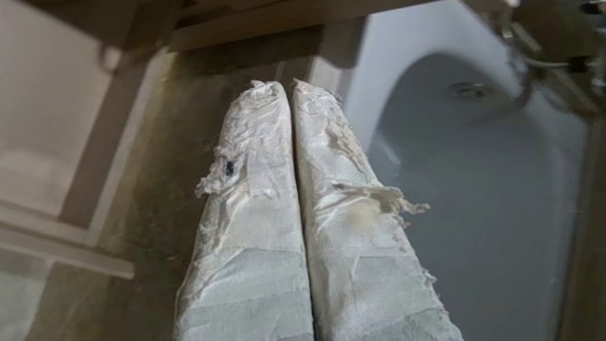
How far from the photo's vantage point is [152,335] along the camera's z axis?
0.746 meters

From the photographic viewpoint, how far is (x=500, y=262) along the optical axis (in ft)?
3.441

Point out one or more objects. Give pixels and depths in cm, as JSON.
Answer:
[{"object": "bathtub", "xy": [484, 181], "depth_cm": 100.8}]

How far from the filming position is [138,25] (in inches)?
31.44

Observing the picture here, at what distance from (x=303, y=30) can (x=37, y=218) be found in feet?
1.395

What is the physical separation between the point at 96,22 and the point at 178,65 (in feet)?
0.559

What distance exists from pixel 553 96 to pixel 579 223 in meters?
0.274

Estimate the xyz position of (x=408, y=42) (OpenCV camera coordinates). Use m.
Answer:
(0.139, -0.173, 0.749)

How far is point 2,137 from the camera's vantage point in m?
0.712

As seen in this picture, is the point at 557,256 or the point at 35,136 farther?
the point at 557,256

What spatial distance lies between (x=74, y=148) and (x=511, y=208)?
0.774 metres

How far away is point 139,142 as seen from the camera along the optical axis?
3.074 ft

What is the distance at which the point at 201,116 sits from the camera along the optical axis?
2.711 ft

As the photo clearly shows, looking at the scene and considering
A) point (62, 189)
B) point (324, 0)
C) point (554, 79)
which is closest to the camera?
point (324, 0)

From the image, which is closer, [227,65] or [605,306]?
[227,65]

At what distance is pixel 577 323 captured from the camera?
3.653ft

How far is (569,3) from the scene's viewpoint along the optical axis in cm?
85.8

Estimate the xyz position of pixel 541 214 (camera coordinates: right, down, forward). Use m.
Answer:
(0.448, 0.082, 1.105)
